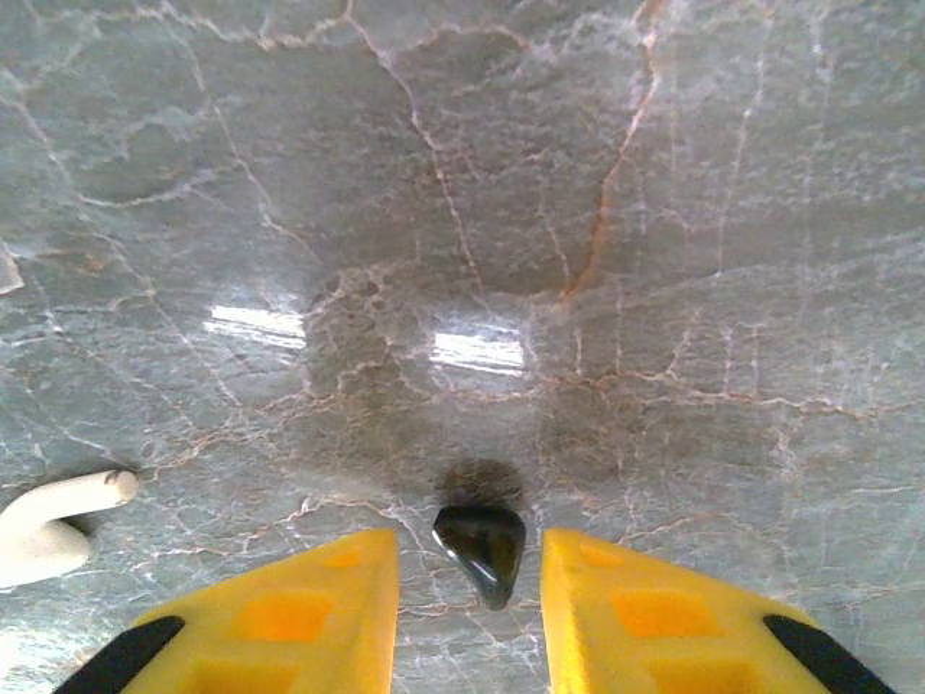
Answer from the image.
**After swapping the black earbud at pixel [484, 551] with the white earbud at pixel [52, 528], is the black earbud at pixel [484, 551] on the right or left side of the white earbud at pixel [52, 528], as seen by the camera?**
Left

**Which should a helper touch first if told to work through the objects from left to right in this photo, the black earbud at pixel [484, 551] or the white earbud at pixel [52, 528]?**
The white earbud

